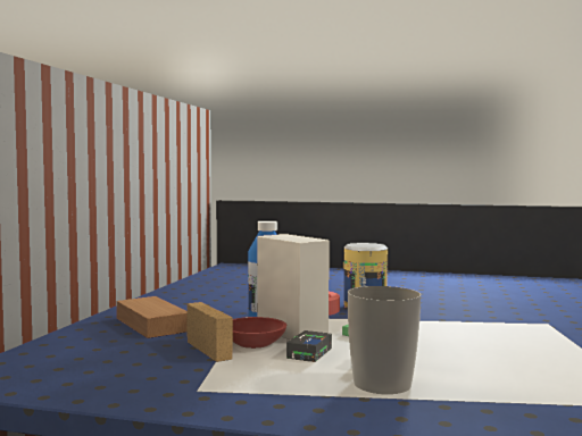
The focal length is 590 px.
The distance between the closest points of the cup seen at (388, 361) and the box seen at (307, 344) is 66 millimeters.
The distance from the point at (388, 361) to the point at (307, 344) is 141 millimeters.
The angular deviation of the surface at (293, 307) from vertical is 0°.
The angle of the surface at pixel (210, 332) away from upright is 0°.
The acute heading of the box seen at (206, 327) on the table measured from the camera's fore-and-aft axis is 31°.
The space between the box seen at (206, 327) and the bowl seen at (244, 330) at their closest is 12 millimeters.
